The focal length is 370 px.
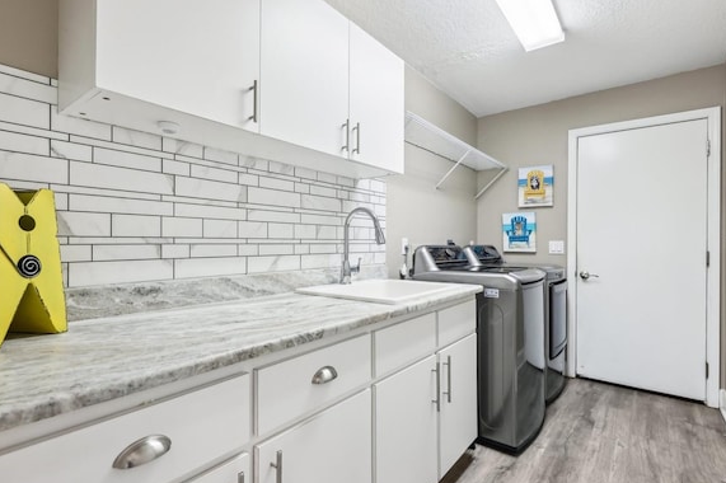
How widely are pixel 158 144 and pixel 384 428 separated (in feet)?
4.08

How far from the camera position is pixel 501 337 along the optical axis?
1911 mm

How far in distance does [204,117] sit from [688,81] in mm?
3307

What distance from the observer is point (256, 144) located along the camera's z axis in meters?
1.38

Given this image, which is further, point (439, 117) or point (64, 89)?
point (439, 117)

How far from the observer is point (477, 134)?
11.8 ft

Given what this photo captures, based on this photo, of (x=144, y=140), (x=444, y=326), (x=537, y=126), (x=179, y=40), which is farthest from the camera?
(x=537, y=126)

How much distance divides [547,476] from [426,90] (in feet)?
8.26

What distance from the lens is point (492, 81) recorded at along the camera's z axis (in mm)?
2821

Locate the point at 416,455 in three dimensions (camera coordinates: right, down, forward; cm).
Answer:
(21, 82, 142)

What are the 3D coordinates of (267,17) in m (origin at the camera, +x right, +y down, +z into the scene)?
(-0.33, -0.77, 1.26)

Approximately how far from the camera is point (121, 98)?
37.7 inches

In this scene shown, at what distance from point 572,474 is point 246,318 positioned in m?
1.76

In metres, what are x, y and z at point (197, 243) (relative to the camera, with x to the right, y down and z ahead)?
(-0.61, 0.01, 1.37)

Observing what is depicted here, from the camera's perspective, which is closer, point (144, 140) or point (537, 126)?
point (144, 140)

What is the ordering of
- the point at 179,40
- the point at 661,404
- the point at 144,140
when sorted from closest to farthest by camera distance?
the point at 179,40 < the point at 144,140 < the point at 661,404

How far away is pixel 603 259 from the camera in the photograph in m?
2.93

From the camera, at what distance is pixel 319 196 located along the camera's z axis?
6.16 feet

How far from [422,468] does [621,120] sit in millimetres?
2949

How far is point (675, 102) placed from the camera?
106 inches

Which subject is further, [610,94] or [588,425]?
[610,94]

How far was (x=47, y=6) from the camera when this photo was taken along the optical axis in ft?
3.46

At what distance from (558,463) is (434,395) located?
91 centimetres
